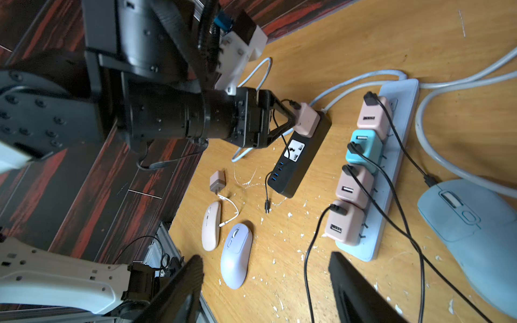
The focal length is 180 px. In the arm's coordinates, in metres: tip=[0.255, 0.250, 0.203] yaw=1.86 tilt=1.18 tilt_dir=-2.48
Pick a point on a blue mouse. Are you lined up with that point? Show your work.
Blue mouse: pixel (475, 231)
Going straight down, the gripper lands at: (374, 278)
Gap right in the image ~ 0.097 m
Gap up in the image ~ 0.029 m
Image right, in the arm's axes = (cos(yaw), sin(yaw)) = (cos(1.86), sin(1.86)) = (-0.285, 0.958)
Image up, in the arm's axes = (-sin(yaw), cos(yaw)) = (-0.958, -0.285)
Move = gap right * image right + gap up * image up = 0.097 * (-0.285, 0.958) + 0.029 * (-0.958, -0.285) = (-0.055, 0.085) m
Target = tip + move = (0.255, 0.250) + (-0.055, 0.085) = (0.200, 0.335) m
Distance to move = sqrt((-0.055)**2 + 0.085**2) = 0.101 m
Lined up (within 0.02 m)? 0.101 >= 0.02, so no
